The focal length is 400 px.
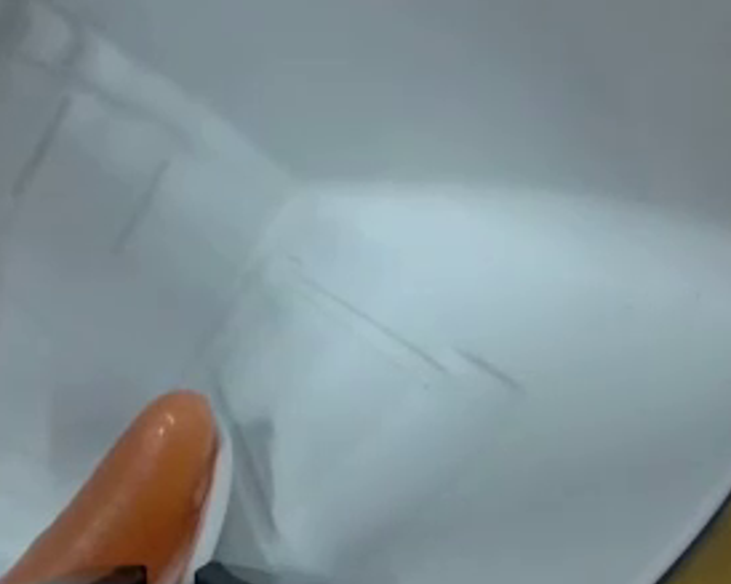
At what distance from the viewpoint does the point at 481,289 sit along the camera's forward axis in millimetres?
112

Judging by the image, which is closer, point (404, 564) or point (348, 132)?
point (404, 564)

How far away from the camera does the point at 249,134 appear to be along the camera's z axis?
194 mm

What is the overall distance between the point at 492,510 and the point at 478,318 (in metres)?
0.046

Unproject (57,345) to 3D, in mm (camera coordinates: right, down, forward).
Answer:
(-166, 25, 176)

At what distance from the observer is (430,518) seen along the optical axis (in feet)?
0.278

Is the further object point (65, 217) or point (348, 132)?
point (65, 217)

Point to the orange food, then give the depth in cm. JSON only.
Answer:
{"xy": [124, 489], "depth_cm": 9.8}

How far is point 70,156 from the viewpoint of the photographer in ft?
0.535

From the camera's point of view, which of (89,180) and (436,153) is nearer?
(436,153)

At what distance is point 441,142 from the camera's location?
0.117m

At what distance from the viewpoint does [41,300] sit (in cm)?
16.8

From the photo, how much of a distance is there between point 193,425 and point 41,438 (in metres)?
0.158

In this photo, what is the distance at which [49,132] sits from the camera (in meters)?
0.155

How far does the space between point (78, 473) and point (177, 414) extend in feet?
0.529

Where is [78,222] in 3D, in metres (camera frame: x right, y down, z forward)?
(-0.140, -0.042, 0.171)

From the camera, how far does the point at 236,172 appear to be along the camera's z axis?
0.675 ft

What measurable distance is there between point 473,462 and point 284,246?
0.152m
